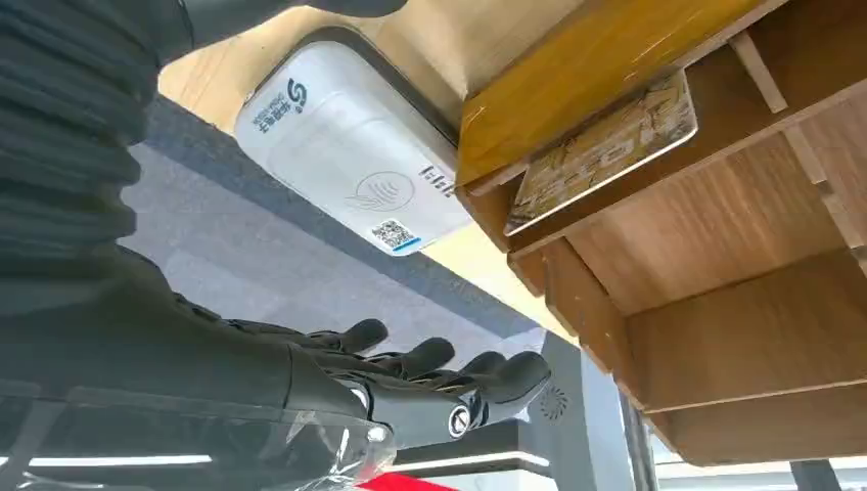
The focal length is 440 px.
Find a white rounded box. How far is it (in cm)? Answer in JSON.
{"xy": [352, 153], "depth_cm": 21.1}
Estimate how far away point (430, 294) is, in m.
1.88
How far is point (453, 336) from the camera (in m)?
2.15
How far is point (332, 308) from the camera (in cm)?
206.1
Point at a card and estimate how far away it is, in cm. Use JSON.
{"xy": [607, 148], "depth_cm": 11.6}
